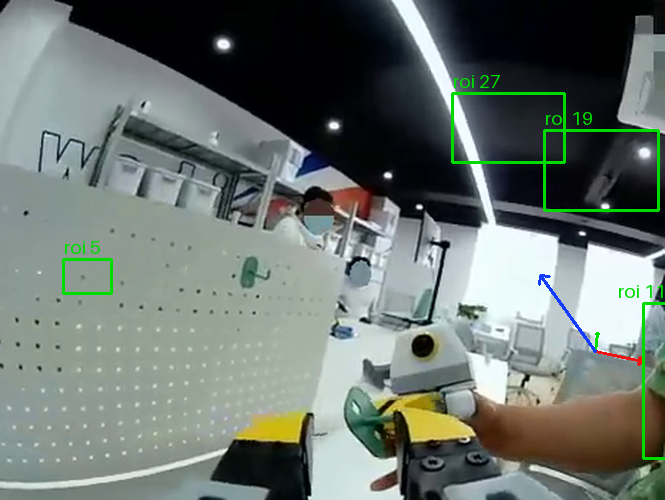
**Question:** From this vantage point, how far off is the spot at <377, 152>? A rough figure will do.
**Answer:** I'd estimate 4.2m.

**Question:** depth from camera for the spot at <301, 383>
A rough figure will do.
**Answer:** Roughly 0.6m.

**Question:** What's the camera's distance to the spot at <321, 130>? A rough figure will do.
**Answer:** About 3.9m from the camera.

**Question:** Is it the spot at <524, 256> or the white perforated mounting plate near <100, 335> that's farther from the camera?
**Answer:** The spot at <524, 256> sits farther back.

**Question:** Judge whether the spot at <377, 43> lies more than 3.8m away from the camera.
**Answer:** no

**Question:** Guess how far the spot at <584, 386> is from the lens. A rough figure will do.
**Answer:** About 0.8m from the camera.

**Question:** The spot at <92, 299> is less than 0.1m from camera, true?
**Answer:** no

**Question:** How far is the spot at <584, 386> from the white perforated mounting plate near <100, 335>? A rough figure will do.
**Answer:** Estimated: 1.4m.

